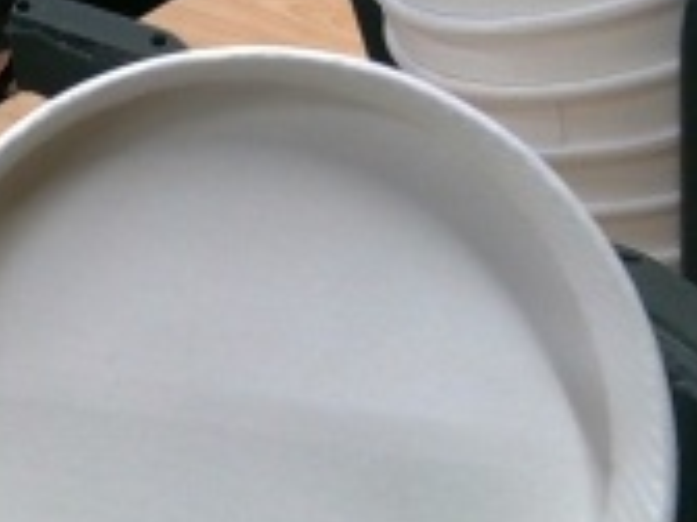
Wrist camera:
<question>What is the depth value of the spot at pixel x=271, y=80?
(A) 26.0cm
(B) 7.6cm
(C) 4.1cm
(D) 14.0cm</question>
<answer>B</answer>
<question>depth from camera for the spot at pixel x=387, y=138
(A) 8.0cm
(B) 4.4cm
(C) 14.4cm</question>
<answer>A</answer>
<question>Which of the two, the spot at pixel x=300, y=474 or the spot at pixel x=595, y=176, is further from the camera?
(A) the spot at pixel x=595, y=176
(B) the spot at pixel x=300, y=474</question>
<answer>A</answer>
<question>distance camera the spot at pixel x=454, y=51
(A) 5.2cm
(B) 8.0cm
(C) 18.3cm
(D) 12.1cm</question>
<answer>C</answer>
